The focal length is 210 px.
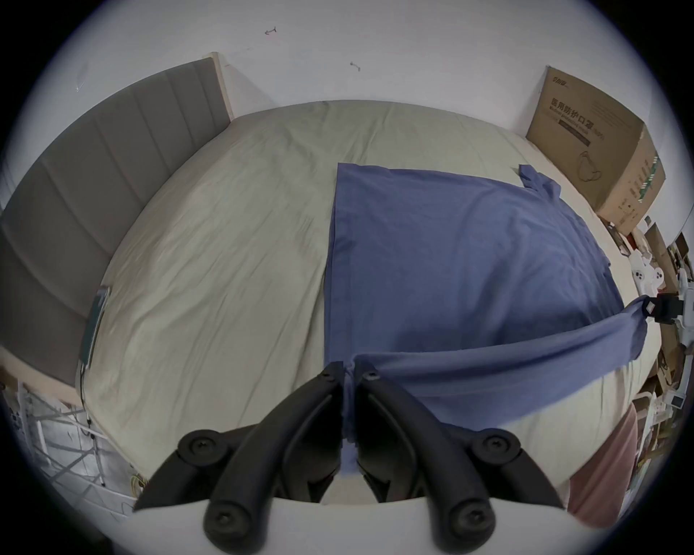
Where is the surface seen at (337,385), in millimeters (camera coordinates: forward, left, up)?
(85, 4, -49)

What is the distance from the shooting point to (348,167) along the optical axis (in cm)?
33.0

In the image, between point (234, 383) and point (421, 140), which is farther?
point (421, 140)

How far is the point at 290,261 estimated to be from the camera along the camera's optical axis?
0.229 m

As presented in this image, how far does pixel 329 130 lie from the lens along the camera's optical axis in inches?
17.14

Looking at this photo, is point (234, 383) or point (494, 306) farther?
point (494, 306)

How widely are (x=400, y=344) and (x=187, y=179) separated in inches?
23.12

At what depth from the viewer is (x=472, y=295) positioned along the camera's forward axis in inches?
7.94

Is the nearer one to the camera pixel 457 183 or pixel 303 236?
pixel 303 236

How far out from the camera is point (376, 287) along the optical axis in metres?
0.210

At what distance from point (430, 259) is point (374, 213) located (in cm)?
9.8

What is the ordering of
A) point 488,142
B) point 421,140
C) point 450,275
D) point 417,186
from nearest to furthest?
1. point 450,275
2. point 417,186
3. point 421,140
4. point 488,142

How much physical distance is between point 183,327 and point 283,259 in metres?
0.151

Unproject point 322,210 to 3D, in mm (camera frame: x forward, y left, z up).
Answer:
(271, 33, 93)

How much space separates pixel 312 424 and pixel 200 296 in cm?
22.4

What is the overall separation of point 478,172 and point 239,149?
575 mm

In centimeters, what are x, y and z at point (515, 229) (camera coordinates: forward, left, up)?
(25.6, -27.5, 8.0)

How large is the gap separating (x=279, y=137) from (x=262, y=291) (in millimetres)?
446

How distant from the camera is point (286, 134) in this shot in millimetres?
440

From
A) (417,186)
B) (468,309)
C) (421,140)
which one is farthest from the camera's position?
(421,140)

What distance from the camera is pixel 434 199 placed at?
0.283 metres

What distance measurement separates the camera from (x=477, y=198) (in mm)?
291

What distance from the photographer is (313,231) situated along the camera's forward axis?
0.828ft
